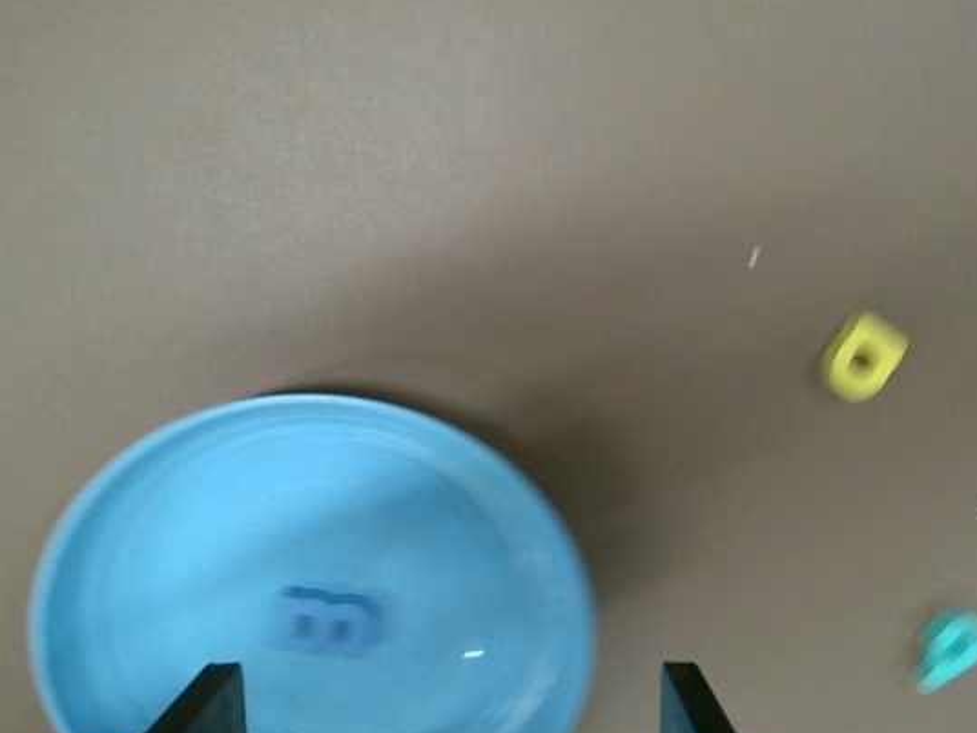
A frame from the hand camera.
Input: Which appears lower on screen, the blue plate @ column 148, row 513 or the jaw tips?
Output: the jaw tips
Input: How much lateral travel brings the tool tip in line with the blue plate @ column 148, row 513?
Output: left 11.4 cm
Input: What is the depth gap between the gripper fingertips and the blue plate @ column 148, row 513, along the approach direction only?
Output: 8.6 cm
